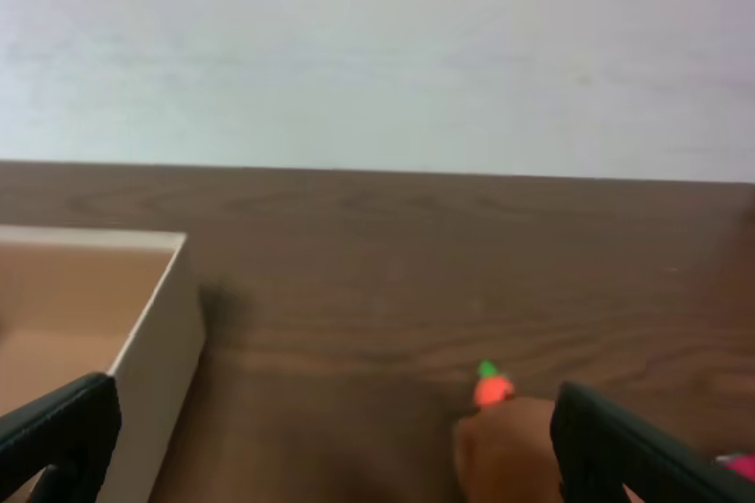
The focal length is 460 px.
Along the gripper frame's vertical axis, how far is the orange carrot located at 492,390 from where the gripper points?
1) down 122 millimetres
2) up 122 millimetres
1)
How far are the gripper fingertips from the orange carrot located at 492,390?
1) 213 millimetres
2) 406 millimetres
1)
